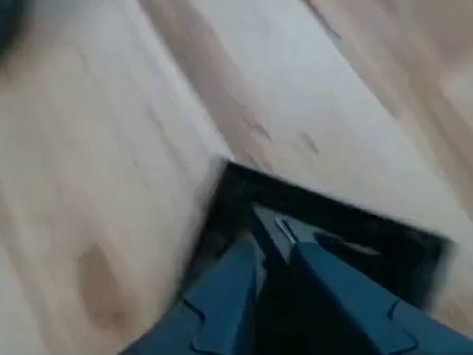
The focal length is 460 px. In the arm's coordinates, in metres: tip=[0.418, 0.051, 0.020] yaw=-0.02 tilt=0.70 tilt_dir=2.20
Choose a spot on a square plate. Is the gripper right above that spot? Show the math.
Square plate: pixel (341, 240)
Where the gripper would land: (287, 261)
Gap right in the image ≈ 0.011 m
Gap up in the image ≈ 0.005 m
Image right, in the arm's axes = (cos(yaw), sin(yaw)) = (cos(-0.02), sin(-0.02)) = (1.000, -0.020)
Image up, in the arm's axes = (-sin(yaw), cos(yaw)) = (0.020, 1.000)
Move = gap right × image right + gap up × image up = 0.011 × (1.000, -0.020) + 0.005 × (0.020, 1.000) = (0.011, 0.005) m
Target = tip + move = (0.418, 0.051) + (0.011, 0.005) = (0.429, 0.056) m
Length of the move = √(0.011² + 0.005²) = 0.012 m
Lined up (within 0.02 m)? 0.012 < 0.02, so yes
